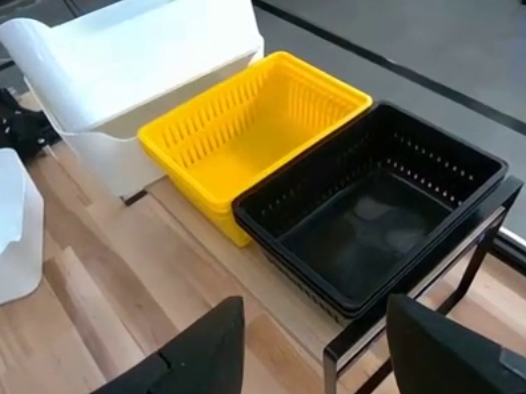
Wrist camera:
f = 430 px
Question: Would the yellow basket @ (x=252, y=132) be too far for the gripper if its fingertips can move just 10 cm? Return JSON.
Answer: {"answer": true}

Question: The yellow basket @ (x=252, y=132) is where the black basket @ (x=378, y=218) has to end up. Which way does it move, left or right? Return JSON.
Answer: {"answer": "left"}

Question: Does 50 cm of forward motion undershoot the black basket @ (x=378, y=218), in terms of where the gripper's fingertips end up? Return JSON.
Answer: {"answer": false}

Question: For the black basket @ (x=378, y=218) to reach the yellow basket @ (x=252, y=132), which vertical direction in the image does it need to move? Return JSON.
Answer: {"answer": "up"}

